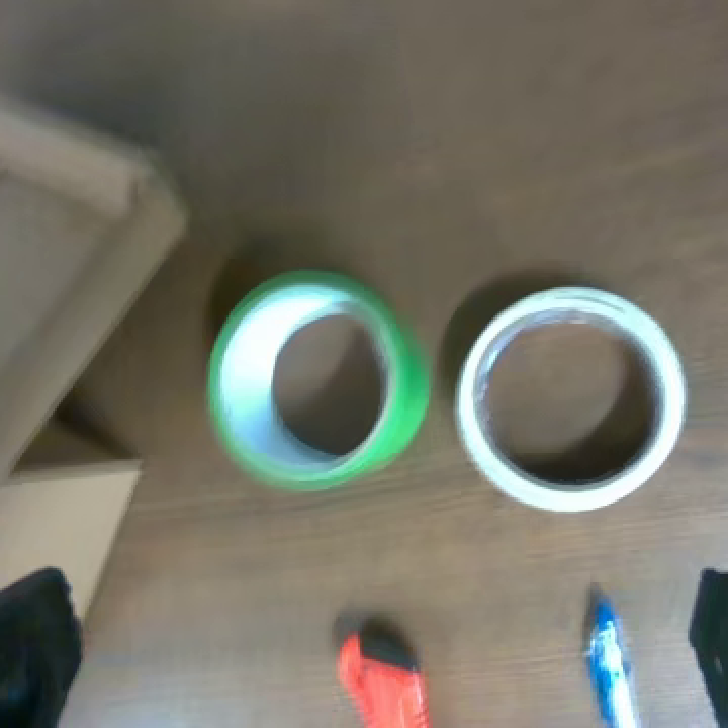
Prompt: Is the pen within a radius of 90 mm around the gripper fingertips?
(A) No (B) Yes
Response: A

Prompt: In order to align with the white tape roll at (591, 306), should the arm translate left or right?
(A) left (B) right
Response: B

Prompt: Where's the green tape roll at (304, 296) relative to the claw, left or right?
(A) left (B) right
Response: A

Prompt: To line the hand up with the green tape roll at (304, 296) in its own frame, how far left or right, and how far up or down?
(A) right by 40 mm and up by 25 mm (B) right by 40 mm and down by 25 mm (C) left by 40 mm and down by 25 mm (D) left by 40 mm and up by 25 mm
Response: C

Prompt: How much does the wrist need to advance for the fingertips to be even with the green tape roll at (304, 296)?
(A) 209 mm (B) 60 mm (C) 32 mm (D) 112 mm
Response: A

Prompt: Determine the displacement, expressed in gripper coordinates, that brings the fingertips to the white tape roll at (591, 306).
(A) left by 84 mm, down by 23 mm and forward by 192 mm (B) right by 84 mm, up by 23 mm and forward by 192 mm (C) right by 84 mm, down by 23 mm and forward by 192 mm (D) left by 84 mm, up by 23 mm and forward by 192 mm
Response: C

